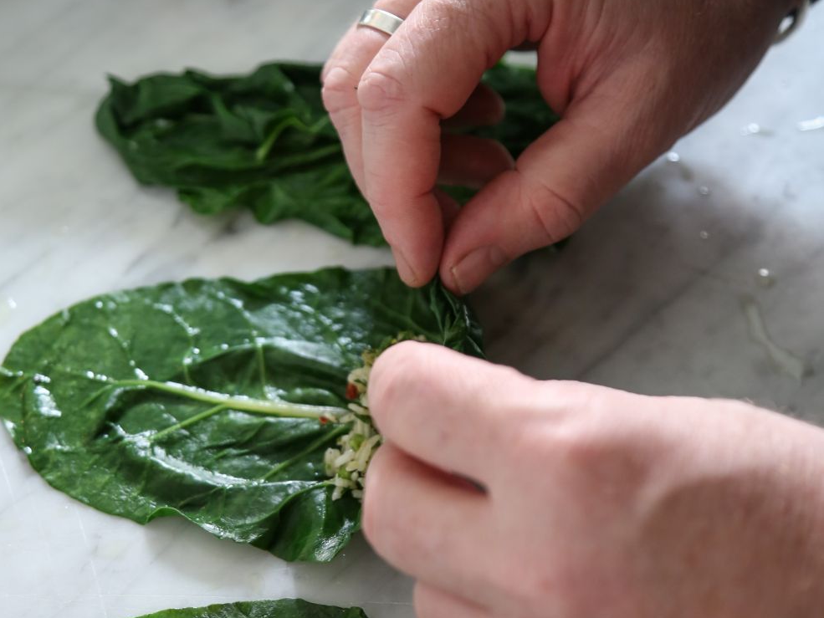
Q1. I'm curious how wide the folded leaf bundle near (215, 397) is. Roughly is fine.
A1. Roughly 0.08 metres.

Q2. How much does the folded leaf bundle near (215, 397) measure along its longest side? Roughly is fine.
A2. About 0.15 metres.

